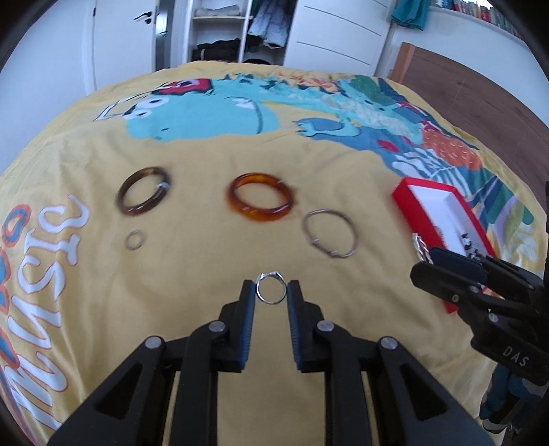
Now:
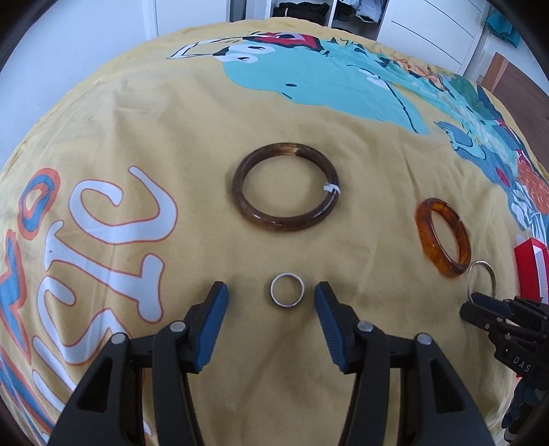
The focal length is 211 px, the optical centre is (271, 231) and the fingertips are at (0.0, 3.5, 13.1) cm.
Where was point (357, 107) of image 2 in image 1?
[208, 132]
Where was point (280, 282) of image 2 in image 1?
[132, 237]
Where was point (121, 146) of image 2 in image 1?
[64, 185]
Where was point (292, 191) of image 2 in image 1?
[145, 192]
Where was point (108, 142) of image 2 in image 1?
[57, 184]
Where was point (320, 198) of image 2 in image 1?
[155, 191]
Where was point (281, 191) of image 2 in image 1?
[140, 194]
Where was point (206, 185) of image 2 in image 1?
[104, 199]
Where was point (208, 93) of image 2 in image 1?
[112, 147]
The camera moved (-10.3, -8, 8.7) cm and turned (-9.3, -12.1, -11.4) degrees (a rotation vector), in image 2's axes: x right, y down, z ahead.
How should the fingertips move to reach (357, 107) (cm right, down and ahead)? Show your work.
Same point in image 1: (208, 132)
Lens distortion: too large to triangulate
Depth by eye ≈ 20.5 cm
Right of the camera ≈ 10.2 cm
Down from the camera ≈ -14.7 cm
Offset = (right, down, depth) - fingertips = (10.2, -14.7, 20.5) - (0.0, 3.5, 13.1) = (10.2, -18.2, 7.4) cm
Between the fingers? no
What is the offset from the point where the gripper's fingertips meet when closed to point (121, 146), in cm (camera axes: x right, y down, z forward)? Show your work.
Same point in image 1: (64, 185)
Lens distortion: too large to triangulate
Depth by eye ≈ 13.7 cm
Right of the camera ≈ -13.0 cm
Down from the camera ≈ -7.4 cm
Offset = (right, down, depth) - fingertips = (-13.0, -7.4, 13.7) - (0.0, 3.5, 13.1) = (-13.0, -10.9, 0.6) cm
Between the fingers? no
